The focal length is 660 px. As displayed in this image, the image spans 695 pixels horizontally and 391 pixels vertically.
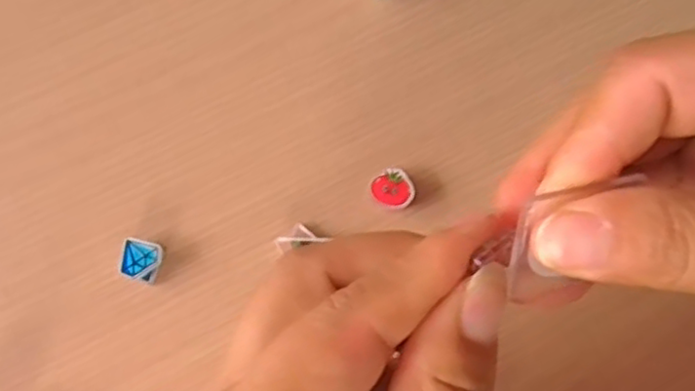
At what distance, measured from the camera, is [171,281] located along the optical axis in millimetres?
218

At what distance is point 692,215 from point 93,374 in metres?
0.176

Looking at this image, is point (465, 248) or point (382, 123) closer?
point (465, 248)

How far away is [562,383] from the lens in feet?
0.717

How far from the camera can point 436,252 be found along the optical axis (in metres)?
0.137

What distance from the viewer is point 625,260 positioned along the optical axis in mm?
138

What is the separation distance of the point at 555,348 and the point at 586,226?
0.298 ft

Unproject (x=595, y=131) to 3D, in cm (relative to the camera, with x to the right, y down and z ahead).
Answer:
(5.2, -1.4, 14.0)

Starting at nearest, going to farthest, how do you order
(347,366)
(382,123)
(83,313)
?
(347,366)
(83,313)
(382,123)

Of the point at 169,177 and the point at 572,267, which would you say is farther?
the point at 169,177

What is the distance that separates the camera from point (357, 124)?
9.33 inches

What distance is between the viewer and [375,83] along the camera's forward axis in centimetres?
24.3

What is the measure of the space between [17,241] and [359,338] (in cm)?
14.9

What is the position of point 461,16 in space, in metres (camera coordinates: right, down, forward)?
(0.043, -0.068, 0.251)

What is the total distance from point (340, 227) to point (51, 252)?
0.099m

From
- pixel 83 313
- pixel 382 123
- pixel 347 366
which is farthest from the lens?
pixel 382 123

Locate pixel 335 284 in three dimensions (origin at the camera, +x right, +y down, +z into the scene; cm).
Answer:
(-0.3, 2.0, 14.9)

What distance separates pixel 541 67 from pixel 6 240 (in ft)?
0.648

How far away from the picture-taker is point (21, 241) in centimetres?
22.2

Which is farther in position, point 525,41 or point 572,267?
point 525,41

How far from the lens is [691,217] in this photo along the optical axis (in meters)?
0.133

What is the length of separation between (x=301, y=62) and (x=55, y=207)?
0.336ft

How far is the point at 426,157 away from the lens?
23.2cm
